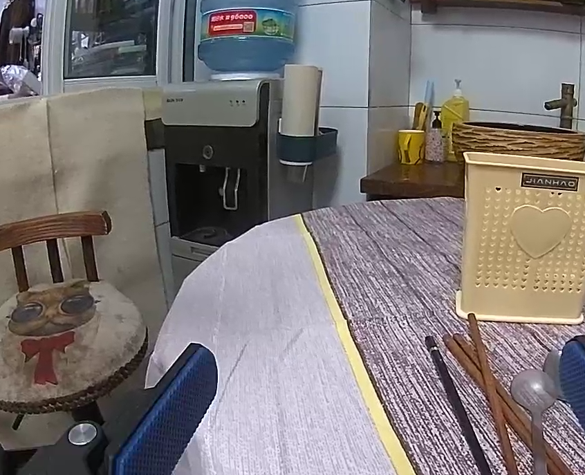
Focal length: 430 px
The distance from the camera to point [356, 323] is 38.5 cm.
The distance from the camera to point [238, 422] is 27.0 cm.
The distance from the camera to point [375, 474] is 21.7 cm.
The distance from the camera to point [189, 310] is 42.2 cm.
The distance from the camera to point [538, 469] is 19.5 cm.
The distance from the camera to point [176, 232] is 114.3 cm.
